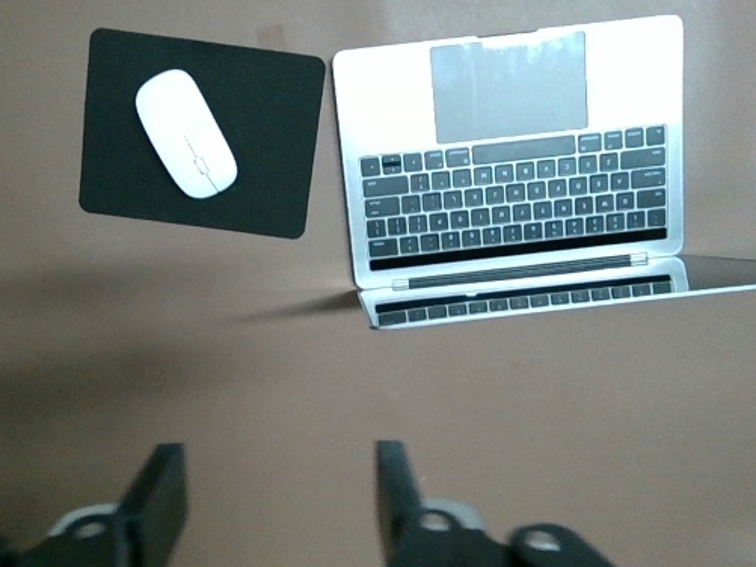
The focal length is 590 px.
Prompt: Would you say the keyboard near (528, 195) sits to the right of the claw?
A) No B) Yes
Response: B

Prompt: Based on the image, should the gripper go left or right to approach the silver-grey laptop?
A) left B) right
Response: B

Prompt: Along the gripper's pointing axis, does a displacement of 20 centimeters bring the fingertips beyond the plane level with the silver-grey laptop?
A) No B) Yes
Response: A

Prompt: Is the gripper's fingertip position past the keyboard near (528, 195) after moving 20 centimeters forward?
A) No B) Yes
Response: A

Prompt: In which vertical direction within the image would the gripper move away from the keyboard near (528, 195)?
A) down B) up
Response: A

